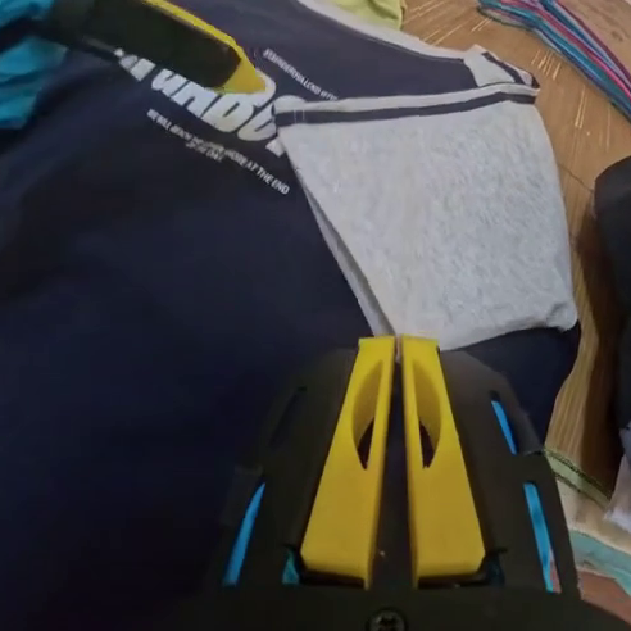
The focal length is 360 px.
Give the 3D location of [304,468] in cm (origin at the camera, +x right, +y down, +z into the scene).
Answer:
(-0.3, 3.3, 7.4)

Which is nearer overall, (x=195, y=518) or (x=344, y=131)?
(x=195, y=518)

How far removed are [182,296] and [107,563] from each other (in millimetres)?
147

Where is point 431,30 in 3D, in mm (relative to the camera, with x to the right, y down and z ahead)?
(127, -362, 358)

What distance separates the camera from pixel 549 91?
0.339m

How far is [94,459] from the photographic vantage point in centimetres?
16.2

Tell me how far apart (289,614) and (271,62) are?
33.5 cm

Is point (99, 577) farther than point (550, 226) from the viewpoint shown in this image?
No

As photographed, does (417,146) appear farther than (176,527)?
Yes

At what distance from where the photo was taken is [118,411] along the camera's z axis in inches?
6.75

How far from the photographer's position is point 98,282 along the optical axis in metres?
0.193

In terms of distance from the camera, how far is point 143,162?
0.728ft

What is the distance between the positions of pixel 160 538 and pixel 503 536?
0.538 ft

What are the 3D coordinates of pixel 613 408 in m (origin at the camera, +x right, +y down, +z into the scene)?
(0.219, 0.067, 0.200)

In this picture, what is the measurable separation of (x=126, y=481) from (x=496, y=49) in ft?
1.903

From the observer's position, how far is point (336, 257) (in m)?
0.205

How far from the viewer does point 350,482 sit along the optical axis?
7.0 cm

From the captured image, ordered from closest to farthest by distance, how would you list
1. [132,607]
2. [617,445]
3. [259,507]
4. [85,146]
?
1. [259,507]
2. [132,607]
3. [617,445]
4. [85,146]

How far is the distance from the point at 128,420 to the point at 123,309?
0.059 meters

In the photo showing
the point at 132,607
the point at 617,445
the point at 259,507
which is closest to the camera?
the point at 259,507

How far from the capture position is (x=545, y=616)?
0.112 ft

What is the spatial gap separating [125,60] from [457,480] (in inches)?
14.30

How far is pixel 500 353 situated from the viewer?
0.190 meters
